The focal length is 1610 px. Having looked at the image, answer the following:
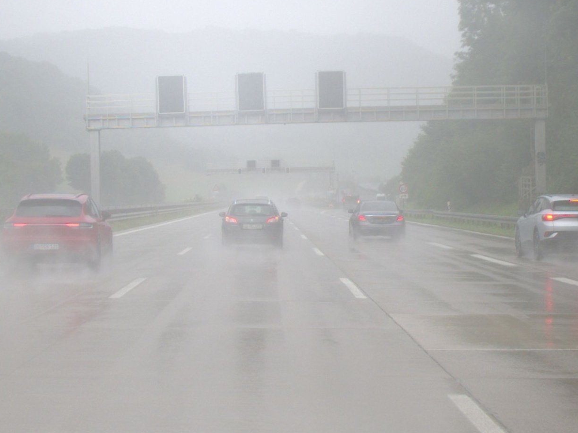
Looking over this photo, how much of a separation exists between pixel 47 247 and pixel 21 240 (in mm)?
2153

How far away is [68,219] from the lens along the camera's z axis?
30.2 metres

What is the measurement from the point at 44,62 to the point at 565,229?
47.2 ft

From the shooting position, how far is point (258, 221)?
44902 millimetres

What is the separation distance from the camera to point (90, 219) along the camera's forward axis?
30274 mm

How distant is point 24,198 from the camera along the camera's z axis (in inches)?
1099

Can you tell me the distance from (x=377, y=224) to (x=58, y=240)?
2738cm

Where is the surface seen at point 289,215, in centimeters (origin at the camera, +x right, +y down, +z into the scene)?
(0, -3, 4493)

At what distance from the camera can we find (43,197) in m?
27.9

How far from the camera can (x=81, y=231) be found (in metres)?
30.2

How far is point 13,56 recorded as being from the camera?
2789 centimetres

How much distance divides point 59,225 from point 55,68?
11.5ft

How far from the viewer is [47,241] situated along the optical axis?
3002 cm

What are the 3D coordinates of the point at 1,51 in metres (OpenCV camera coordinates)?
(-4.95, -2.83, 27.73)

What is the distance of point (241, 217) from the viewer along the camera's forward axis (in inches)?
1766

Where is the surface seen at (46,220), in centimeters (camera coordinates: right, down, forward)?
(-451, 7, 3004)
